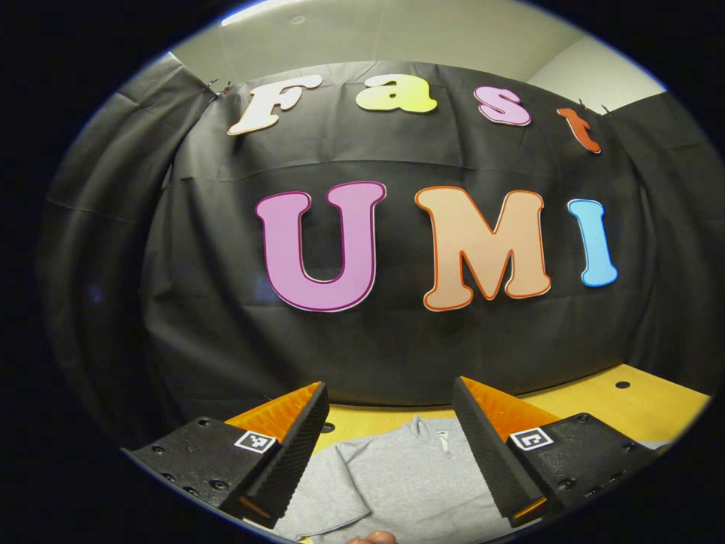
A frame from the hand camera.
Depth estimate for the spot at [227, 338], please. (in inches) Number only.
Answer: 22.1
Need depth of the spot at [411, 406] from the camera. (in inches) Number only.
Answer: 20.5
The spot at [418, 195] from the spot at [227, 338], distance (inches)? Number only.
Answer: 24.7
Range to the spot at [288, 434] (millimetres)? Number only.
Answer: 77
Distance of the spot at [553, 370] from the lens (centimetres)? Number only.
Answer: 41.4
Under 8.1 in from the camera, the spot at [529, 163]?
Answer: No
